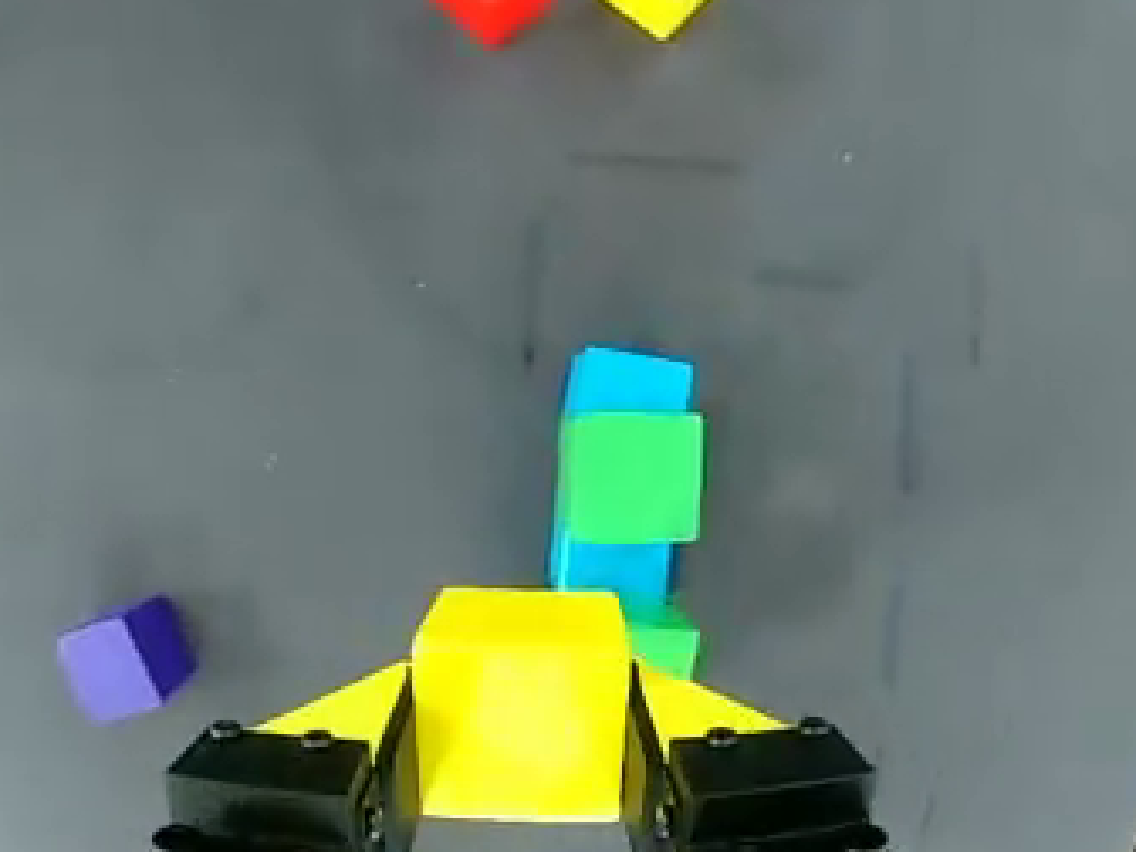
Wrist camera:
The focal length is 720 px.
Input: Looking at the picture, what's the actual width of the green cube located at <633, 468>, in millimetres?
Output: That'd be about 31mm.
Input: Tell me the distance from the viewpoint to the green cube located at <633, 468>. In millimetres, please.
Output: The green cube located at <633, 468> sits about 159mm away.
